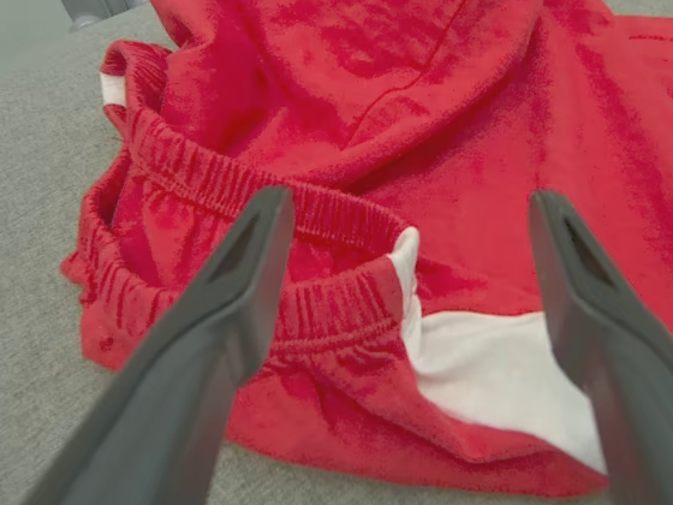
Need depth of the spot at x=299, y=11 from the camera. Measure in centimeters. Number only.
22.1
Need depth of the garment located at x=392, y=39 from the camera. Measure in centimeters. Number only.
20.9
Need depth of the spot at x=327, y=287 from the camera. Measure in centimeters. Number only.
14.4
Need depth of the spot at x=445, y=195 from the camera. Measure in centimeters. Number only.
19.7
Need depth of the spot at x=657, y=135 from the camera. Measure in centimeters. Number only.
19.1
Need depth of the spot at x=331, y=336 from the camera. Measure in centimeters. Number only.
14.9
